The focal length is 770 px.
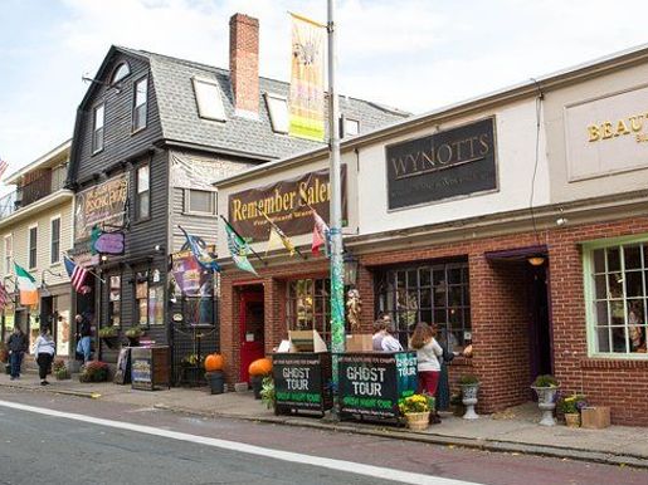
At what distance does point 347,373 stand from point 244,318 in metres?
6.79

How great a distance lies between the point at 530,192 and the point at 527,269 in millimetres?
1744

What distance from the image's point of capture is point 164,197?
71.8 ft

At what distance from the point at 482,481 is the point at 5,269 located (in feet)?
101

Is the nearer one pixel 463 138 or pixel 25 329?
pixel 463 138

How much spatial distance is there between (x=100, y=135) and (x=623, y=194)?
19766mm

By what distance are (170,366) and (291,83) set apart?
9997mm

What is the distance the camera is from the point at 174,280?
2118cm

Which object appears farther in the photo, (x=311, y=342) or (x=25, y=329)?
(x=25, y=329)

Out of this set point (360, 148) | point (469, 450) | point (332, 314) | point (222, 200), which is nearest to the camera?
point (469, 450)

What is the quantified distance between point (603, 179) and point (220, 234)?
10.5 meters

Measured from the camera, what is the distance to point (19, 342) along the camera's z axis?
2546 cm

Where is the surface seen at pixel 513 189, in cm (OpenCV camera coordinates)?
(300, -85, 1207)

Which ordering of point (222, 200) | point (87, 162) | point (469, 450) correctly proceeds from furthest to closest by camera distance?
point (87, 162), point (222, 200), point (469, 450)

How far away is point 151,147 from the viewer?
72.7ft

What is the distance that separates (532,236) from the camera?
1174 centimetres

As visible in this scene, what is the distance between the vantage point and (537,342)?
42.7ft

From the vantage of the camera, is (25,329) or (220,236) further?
(25,329)

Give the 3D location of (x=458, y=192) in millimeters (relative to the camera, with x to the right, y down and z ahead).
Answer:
(2285, -844, 12989)

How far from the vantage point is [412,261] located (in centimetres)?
1397

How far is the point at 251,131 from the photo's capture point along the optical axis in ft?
78.7

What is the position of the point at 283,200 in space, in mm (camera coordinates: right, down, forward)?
(-879, -923, 16908)

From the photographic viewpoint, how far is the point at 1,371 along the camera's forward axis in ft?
99.3
